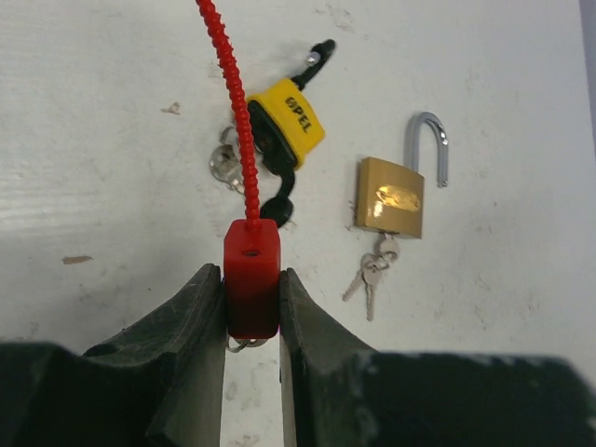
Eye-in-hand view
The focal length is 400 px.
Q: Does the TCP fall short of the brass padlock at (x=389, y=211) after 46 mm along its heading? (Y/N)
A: Y.
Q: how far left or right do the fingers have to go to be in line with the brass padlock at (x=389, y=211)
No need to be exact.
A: Right by 0.09 m.
